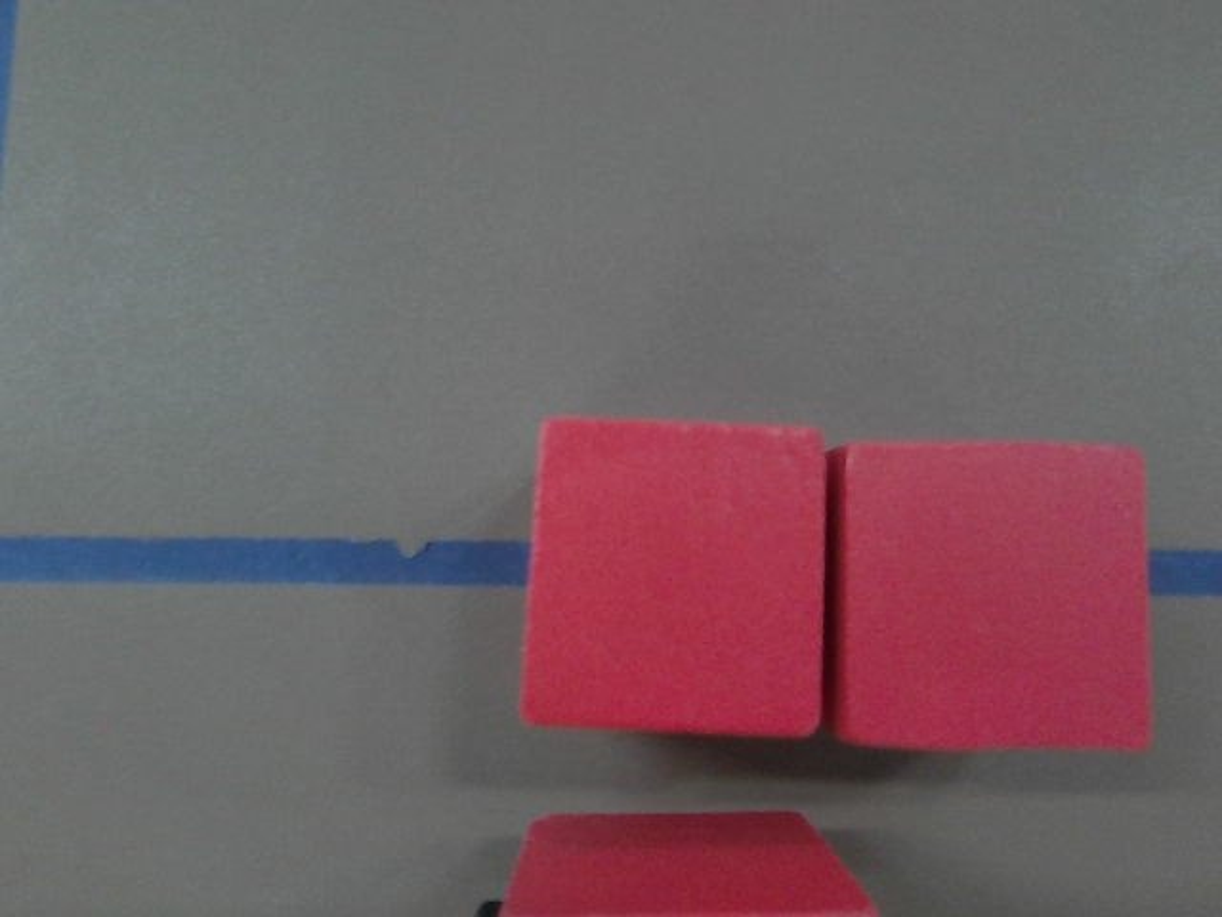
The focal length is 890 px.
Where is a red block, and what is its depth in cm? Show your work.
Position in the image: (676, 553)
Edges: (670, 729), (682, 422)
Apparent size = √((682 - 670)² + (729 - 422)²) = 307 px
True size ≈ 5.1 cm
Distance = focal length × true size / apparent size = 890 × 5.1 / 307 = 14.8 cm
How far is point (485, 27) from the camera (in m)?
0.211
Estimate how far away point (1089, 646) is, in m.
0.145
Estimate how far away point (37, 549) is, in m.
0.195
